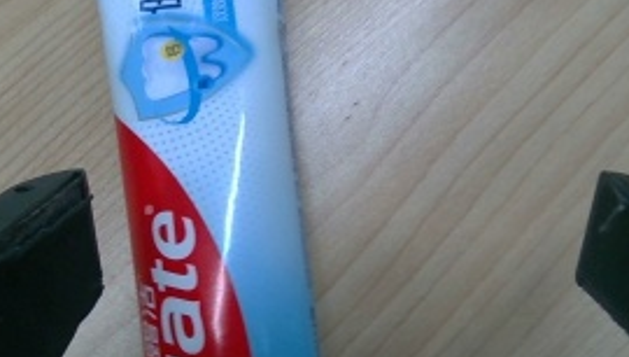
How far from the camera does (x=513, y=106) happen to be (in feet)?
0.46

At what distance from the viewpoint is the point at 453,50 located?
0.469 ft

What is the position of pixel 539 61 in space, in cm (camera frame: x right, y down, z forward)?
(6.2, -3.2, 14.2)

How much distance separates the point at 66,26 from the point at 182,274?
0.09 metres

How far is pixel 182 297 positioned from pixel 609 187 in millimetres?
80

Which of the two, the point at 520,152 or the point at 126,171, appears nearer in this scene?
the point at 126,171

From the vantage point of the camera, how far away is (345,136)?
139 millimetres

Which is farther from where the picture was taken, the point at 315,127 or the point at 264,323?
the point at 315,127

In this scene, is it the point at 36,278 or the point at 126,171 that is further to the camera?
the point at 126,171

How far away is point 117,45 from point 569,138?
120 millimetres

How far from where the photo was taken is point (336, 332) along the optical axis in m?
0.13

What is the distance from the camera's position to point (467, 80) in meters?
0.14

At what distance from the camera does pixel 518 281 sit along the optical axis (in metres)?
0.13

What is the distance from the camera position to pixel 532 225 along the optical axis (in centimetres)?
13.4

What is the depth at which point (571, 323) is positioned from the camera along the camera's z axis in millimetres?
130

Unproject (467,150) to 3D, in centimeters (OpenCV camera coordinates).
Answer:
(4.1, -0.7, 13.8)
